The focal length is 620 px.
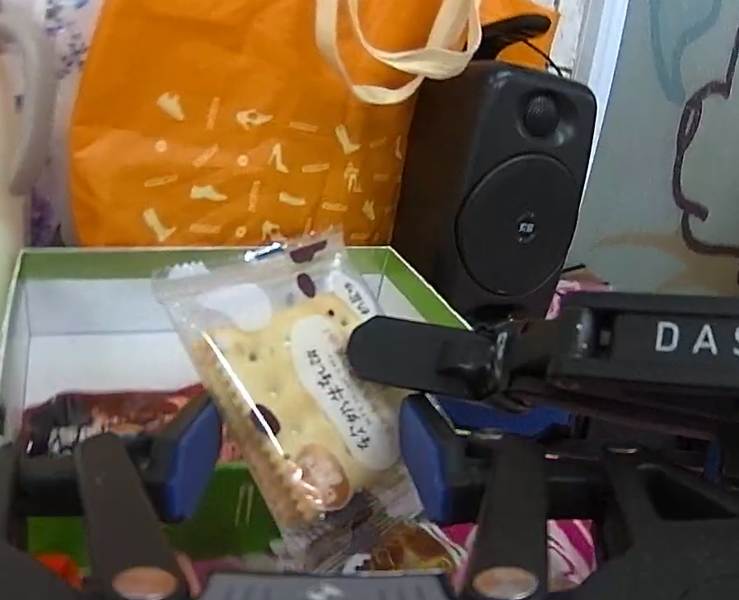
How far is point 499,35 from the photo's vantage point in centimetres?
47.0

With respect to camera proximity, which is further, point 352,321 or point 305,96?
point 305,96

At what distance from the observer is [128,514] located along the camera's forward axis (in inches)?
2.92

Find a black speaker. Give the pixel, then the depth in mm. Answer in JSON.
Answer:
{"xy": [508, 195], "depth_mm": 451}

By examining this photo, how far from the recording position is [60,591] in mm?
55

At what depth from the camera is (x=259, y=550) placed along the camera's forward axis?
28.1 centimetres

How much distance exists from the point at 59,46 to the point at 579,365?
44.0 centimetres

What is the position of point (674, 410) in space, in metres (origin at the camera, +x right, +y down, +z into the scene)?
(0.062, 0.023, 0.113)

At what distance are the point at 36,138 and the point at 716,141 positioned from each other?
84.3 centimetres

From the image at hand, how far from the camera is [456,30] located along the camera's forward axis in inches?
16.77

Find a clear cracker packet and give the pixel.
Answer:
(302, 393)

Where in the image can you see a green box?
(26, 277)

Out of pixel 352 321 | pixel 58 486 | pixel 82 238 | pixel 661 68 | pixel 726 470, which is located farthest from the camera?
pixel 661 68

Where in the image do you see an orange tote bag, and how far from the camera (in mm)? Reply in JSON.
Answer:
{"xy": [245, 72], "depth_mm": 407}

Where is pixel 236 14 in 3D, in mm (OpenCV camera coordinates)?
(-89, -193, 376)

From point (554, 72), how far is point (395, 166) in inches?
8.73

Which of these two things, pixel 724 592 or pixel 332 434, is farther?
pixel 332 434

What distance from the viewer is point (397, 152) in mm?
529

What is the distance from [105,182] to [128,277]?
0.07 meters

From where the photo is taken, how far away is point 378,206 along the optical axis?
53.3cm

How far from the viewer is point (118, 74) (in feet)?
1.14
